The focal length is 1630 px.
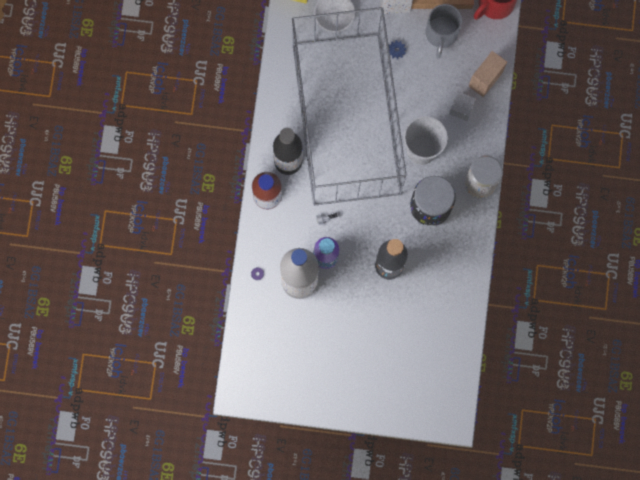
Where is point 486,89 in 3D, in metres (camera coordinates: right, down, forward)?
(0.347, -0.313, 3.386)

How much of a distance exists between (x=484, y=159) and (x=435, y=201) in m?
0.132

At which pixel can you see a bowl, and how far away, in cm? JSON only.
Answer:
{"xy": [331, 20], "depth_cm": 347.3}

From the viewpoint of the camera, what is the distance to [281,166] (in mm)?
3349

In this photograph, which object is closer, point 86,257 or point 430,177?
point 430,177

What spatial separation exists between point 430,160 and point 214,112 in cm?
111.1

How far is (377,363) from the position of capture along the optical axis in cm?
334.8

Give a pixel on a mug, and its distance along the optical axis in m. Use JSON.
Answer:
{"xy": [443, 27], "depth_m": 3.473}

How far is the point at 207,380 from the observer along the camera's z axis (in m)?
4.206

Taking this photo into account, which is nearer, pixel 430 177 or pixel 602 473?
pixel 430 177

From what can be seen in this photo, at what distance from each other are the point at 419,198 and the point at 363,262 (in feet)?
0.639

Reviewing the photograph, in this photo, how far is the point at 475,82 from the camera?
133.72 inches

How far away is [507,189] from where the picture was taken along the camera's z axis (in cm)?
430.3

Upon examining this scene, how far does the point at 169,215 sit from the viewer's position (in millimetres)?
4282

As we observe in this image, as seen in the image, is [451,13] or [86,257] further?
[86,257]

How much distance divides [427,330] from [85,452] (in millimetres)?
1209

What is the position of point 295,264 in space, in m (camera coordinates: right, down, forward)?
(-0.046, 0.046, 3.085)

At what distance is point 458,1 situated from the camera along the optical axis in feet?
11.332

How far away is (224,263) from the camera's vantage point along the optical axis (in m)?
4.261
